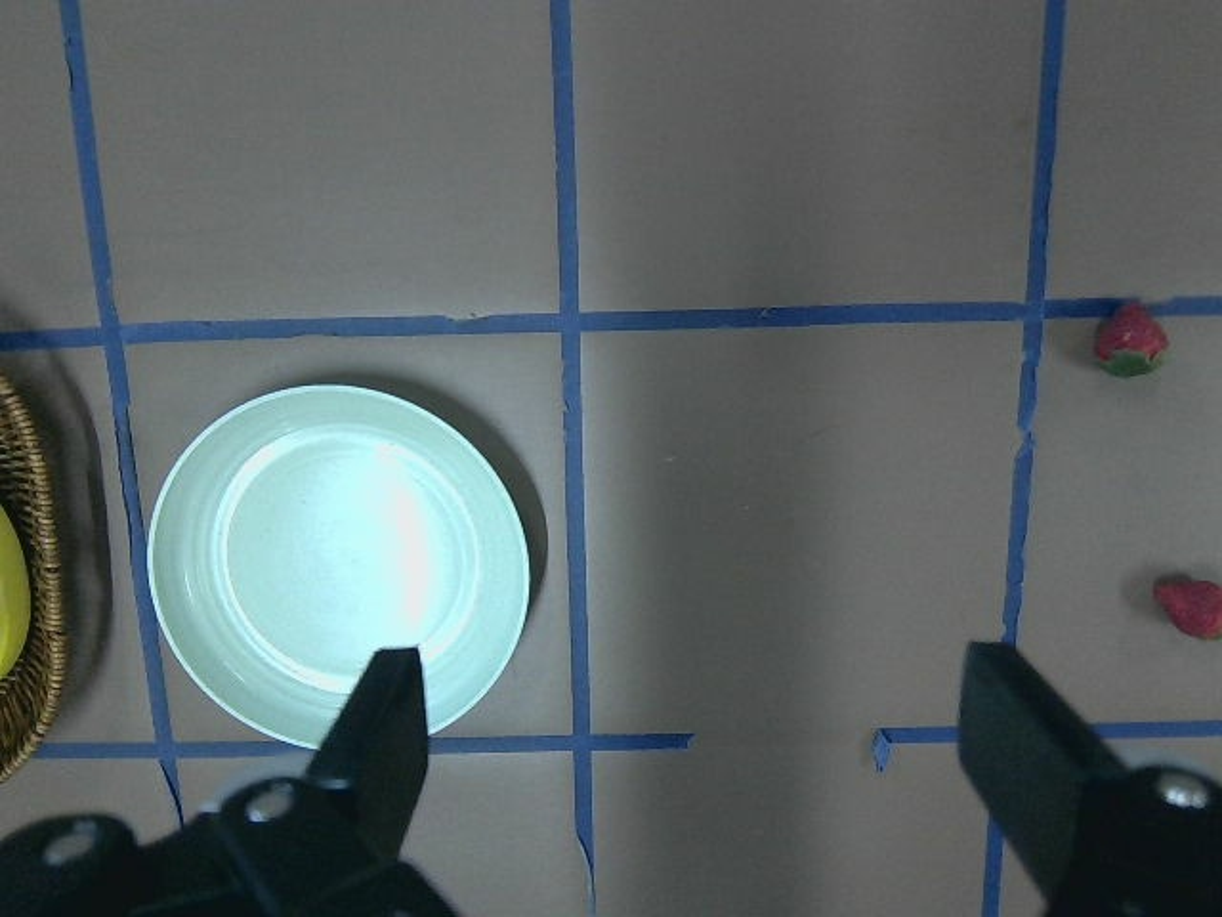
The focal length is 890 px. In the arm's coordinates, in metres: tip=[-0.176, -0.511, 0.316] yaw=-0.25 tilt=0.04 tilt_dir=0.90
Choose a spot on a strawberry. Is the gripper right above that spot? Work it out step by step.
Strawberry: pixel (1131, 342)
Spot straight below the gripper: (652, 427)
Gap right in the picture ≈ 0.233 m
Gap up in the picture ≈ 0.041 m
Picture right, in the arm's axes = (cos(yaw), sin(yaw)) = (cos(-0.25), sin(-0.25)) = (0.969, -0.247)
Picture up, in the arm's axes = (-sin(yaw), cos(yaw)) = (0.247, 0.969)
Move = gap right * picture right + gap up * picture up = 0.233 * (0.969, -0.247) + 0.041 * (0.247, 0.969) = (0.236, -0.018) m
Target = tip + move = (-0.176, -0.511) + (0.236, -0.018) = (0.060, -0.529) m
Length of the move = sqrt(0.236^2 + (-0.018)^2) = 0.237 m
Lined up (within 0.02 m)? 0.237 >= 0.02, so no
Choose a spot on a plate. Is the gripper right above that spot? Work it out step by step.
Plate: pixel (333, 526)
Spot straight below the gripper: (652, 427)
Gap right in the picture ≈ -0.170 m
Gap up in the picture ≈ -0.050 m
Picture right, in the arm's axes = (cos(yaw), sin(yaw)) = (cos(-0.25), sin(-0.25)) = (0.969, -0.247)
Picture up, in the arm's axes = (-sin(yaw), cos(yaw)) = (0.247, 0.969)
Move = gap right * picture right + gap up * picture up = -0.170 * (0.969, -0.247) + (-0.050) * (0.247, 0.969) = (-0.177, -0.006) m
Target = tip + move = (-0.176, -0.511) + (-0.177, -0.006) = (-0.353, -0.517) m
Length of the move = sqrt((-0.177)^2 + (-0.006)^2) = 0.177 m
Lined up (within 0.02 m)? 0.177 >= 0.02, so no
